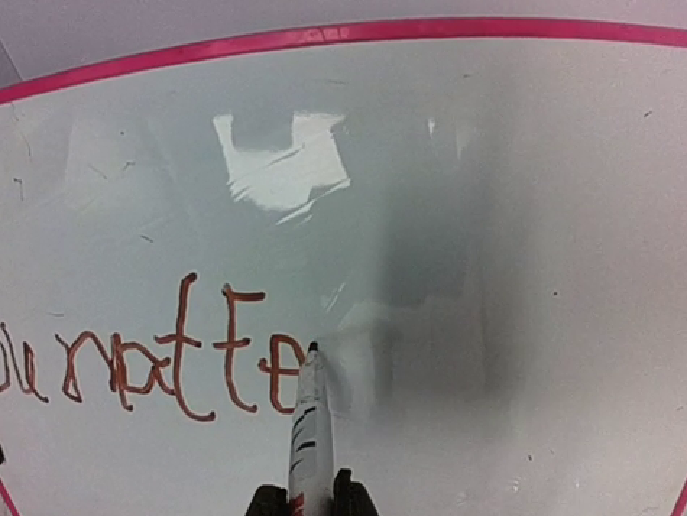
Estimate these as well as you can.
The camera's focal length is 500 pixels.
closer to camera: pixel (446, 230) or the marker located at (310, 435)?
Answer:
The marker located at (310, 435)
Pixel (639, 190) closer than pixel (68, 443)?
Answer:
Yes
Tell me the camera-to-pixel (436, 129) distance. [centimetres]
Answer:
13.6 cm
